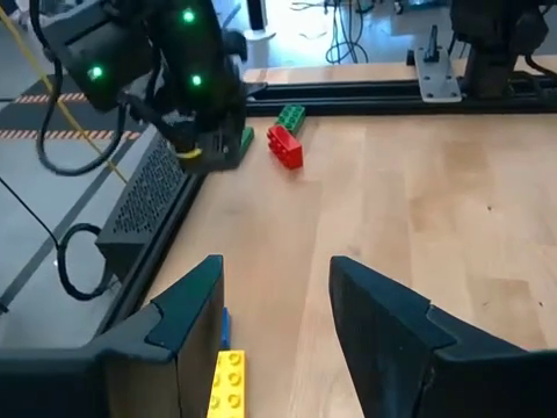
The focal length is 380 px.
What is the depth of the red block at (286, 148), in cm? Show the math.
True span ≈ 6.8 cm
Opposite edges: (270, 129), (302, 166)
Span in the image = sqrt((302 - 270)^2 + (166 - 129)^2) = 49 px
Depth = focal length * true span / span in the image = 380 * 6.8 / 49 = 52.7 cm
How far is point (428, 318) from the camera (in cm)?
6.8
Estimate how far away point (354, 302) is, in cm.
8.7
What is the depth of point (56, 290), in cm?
152.0
